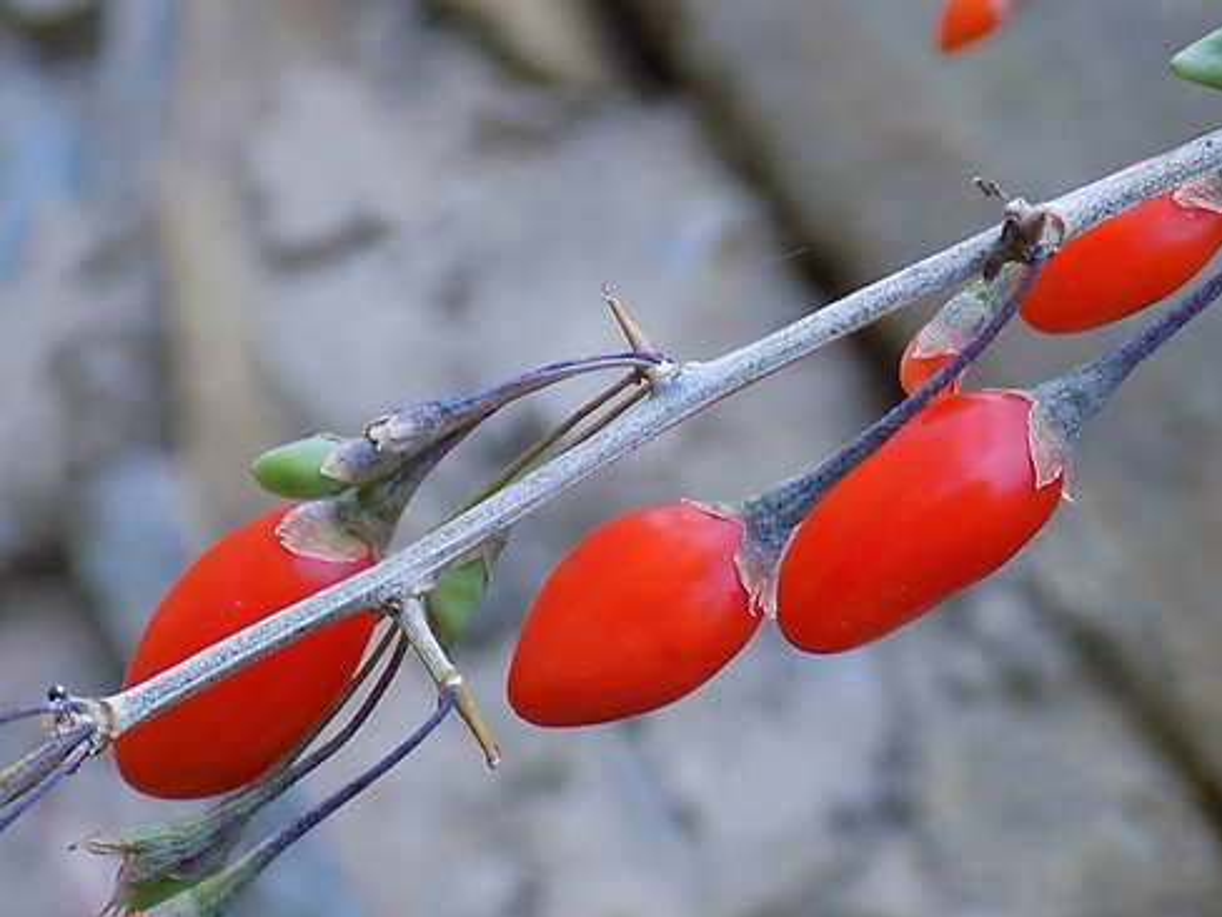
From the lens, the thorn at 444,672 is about 15.7 centimeters away.
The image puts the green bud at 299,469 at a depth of 16.5 centimeters.
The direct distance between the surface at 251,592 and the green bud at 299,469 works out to 0.7 centimeters.
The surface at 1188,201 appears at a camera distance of 16.3 centimeters.
